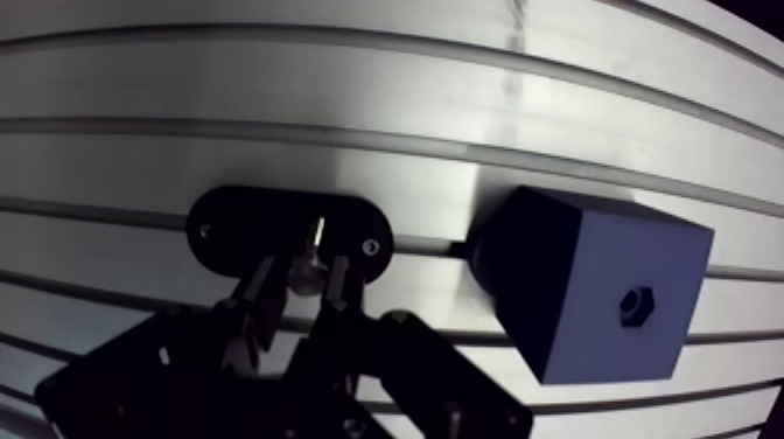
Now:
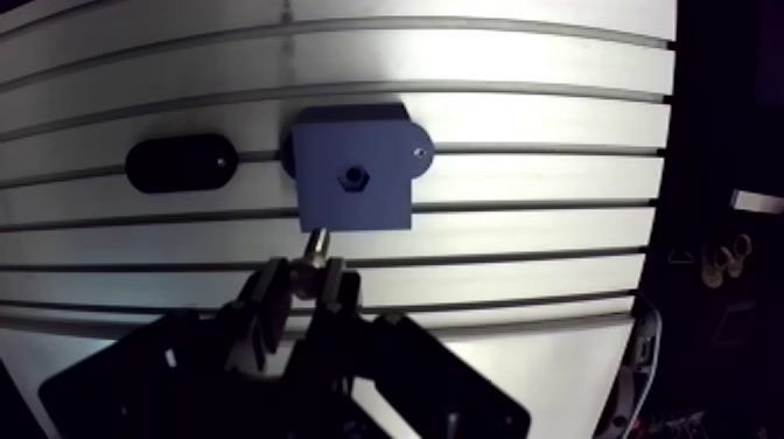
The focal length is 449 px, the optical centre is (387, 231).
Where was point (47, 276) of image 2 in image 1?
[17, 354]
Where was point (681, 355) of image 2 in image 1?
out of view
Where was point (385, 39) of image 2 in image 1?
[627, 111]
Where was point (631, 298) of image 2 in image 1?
[758, 433]
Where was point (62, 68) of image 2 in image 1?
[107, 35]
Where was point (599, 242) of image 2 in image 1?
[753, 377]
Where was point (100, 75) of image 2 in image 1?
[175, 56]
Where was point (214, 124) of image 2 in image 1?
[364, 181]
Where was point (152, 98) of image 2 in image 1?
[262, 115]
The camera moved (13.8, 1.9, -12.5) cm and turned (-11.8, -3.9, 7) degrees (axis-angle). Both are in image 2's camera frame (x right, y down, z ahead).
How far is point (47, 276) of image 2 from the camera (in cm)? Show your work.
Same point in image 1: (17, 354)
Lens distortion: too large to triangulate
Estimated depth ≈ 38.8 cm
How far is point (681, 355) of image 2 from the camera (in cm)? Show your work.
Same point in image 1: out of view, so can't triangulate
Estimated depth ≈ 175.6 cm
